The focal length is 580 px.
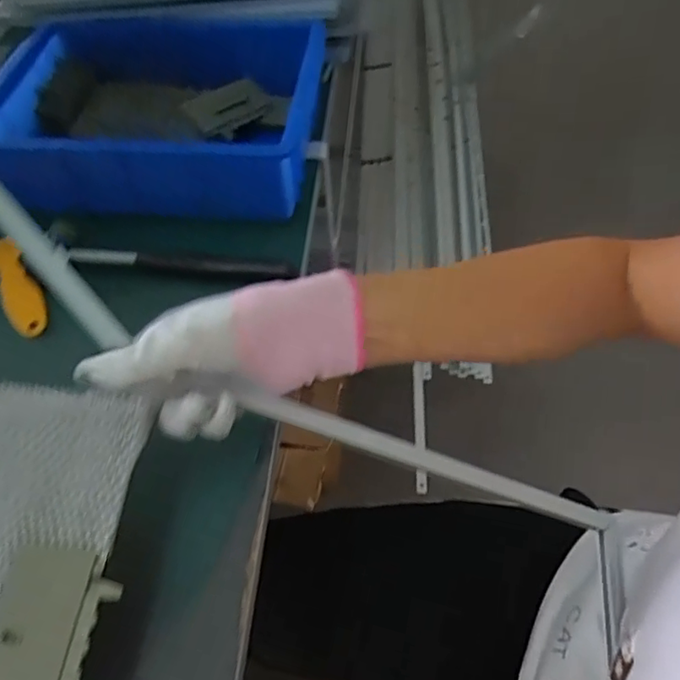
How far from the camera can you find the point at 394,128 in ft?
2.767

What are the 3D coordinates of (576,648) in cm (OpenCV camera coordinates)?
(15.4, 20.1, 38.7)

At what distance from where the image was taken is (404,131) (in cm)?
85.2

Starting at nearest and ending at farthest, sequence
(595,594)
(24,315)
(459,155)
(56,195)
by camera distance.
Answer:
(595,594), (24,315), (56,195), (459,155)

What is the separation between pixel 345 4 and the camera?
57.7 centimetres

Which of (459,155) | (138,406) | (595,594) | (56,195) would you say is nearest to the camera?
(138,406)

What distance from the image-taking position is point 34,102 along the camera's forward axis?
548 mm

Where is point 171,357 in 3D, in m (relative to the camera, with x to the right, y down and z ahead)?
(-0.089, 0.009, 0.305)

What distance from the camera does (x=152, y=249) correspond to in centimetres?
48.5

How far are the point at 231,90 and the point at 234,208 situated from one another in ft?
0.470

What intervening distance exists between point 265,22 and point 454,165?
14.59 inches

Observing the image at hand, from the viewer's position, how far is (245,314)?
312mm

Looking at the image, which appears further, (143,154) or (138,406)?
(143,154)

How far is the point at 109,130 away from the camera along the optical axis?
56.0 cm

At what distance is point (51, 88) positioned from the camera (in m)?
0.572

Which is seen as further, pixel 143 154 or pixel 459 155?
pixel 459 155

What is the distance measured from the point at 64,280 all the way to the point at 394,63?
32.54 inches

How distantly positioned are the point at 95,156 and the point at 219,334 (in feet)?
0.856

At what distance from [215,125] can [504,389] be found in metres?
0.364

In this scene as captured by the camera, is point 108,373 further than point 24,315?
No

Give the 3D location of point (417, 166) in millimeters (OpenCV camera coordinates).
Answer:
(112, -250, 825)

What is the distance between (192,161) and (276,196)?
0.074 metres

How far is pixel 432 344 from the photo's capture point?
35.3cm
